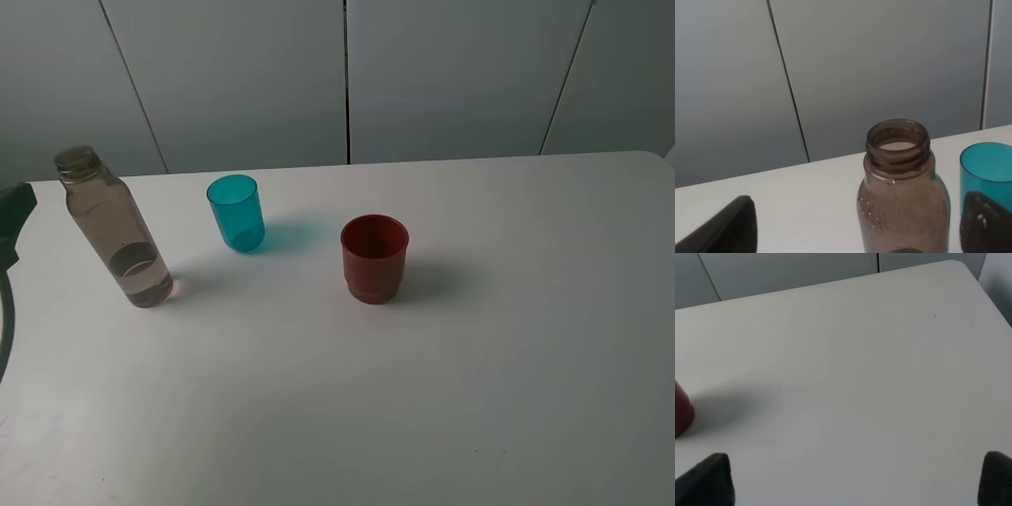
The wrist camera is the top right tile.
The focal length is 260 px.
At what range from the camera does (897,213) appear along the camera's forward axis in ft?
0.570

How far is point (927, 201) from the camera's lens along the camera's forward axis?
0.174m

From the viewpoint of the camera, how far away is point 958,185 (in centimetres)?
33.2

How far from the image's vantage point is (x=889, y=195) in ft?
0.565

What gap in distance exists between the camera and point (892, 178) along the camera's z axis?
168 mm

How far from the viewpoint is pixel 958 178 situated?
0.343m

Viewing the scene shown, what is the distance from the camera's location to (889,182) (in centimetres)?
16.9

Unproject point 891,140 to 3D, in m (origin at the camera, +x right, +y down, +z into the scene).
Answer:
(0.035, 0.019, 0.185)

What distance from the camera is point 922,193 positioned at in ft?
0.565

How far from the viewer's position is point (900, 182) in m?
0.168

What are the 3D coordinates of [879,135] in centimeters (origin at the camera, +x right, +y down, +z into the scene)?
(2.6, 1.4, 18.4)

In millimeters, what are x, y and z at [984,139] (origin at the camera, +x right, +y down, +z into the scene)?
(219, 38, 406)

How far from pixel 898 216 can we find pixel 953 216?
0.524 feet
